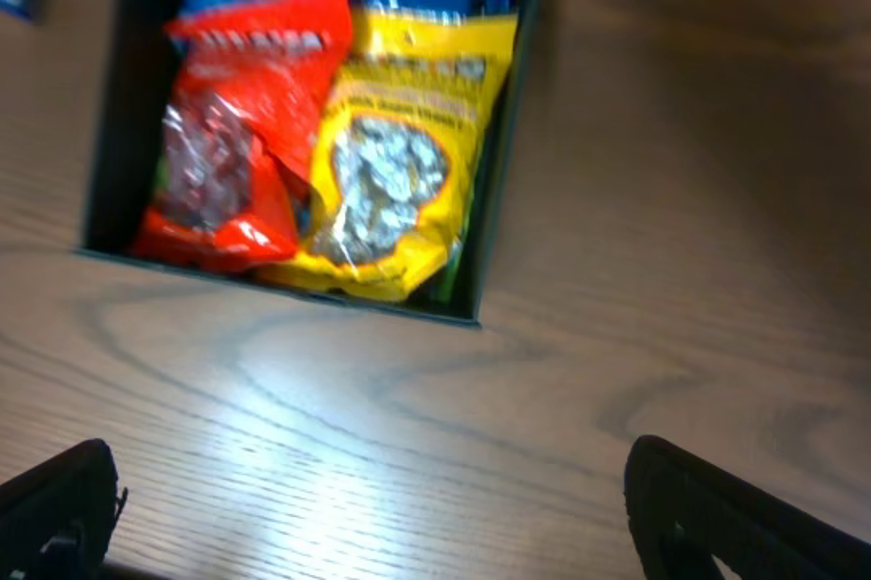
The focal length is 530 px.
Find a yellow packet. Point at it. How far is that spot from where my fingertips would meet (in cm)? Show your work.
Where the fingertips would meet: pixel (361, 479), depth ≈ 9.5 cm
Yellow packet: pixel (420, 79), depth ≈ 25.5 cm
Forward = object depth - fingertip depth = 25.5 - 9.5 = 16.0 cm
Right of the fingertips ≈ 2.8 cm
Down from the fingertips ≈ -13.6 cm
Distance = √(forward² + right² + down²) = √(16.0² + 2.8² + (-13.6)²) = 21.2 cm
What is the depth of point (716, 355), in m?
0.299
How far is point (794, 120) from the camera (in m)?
0.289
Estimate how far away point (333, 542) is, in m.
0.329
